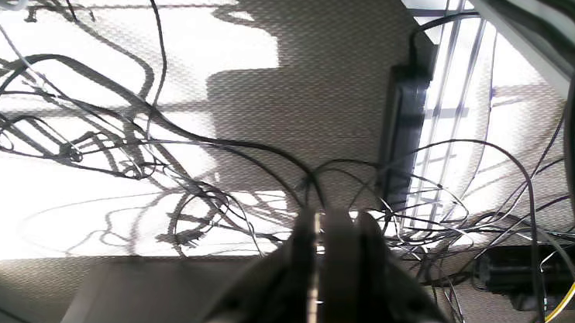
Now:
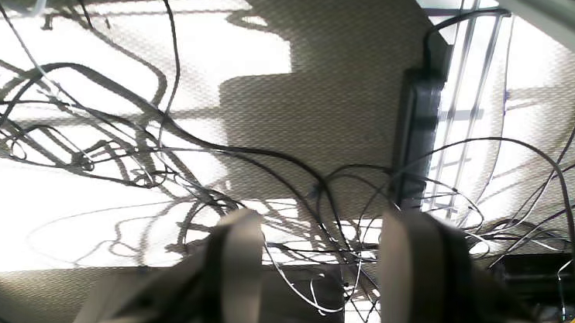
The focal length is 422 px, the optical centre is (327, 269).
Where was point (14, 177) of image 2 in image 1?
[2, 167]
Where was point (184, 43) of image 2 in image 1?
[170, 37]
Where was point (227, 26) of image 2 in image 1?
[213, 21]
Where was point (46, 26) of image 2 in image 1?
[30, 18]
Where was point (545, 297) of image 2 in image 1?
[528, 287]
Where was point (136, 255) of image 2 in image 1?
[127, 244]
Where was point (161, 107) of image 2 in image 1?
[148, 99]
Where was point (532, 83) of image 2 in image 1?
[518, 80]
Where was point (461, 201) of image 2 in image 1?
[446, 196]
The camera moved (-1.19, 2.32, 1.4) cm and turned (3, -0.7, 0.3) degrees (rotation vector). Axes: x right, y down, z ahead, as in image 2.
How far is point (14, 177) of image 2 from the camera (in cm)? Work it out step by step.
In image 1: (2, 167)
Lens distortion: small
With the camera's turn undone = (2, 167) rotated by (-3, 0.7, -0.3) degrees = (13, 193)
Disparity in y = 193 - 177 = 16 px
Pixels from centre = 193 - 269 = -76 px
Depth = (focal length · move down - pixels from centre · move ahead) / disparity = (422 · 2.32 - (-76) · 1.4) / 16 = (979.04 - (-106.4)) / 16 = 1085.44 / 16 = 67.8 cm
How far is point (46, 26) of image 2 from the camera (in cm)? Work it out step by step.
In image 1: (30, 18)
Lens distortion: small
With the camera's turn undone = (30, 18) rotated by (-3, 0.7, -0.3) degrees = (45, 50)
Disparity in y = 50 - 26 = 24 px
Pixels from centre = 50 - 269 = -219 px
Depth = (focal length · move down - pixels from centre · move ahead) / disparity = (422 · 2.32 - (-219) · 1.4) / 24 = (979.04 - (-306.6)) / 24 = 1285.64 / 24 = 53.6 cm
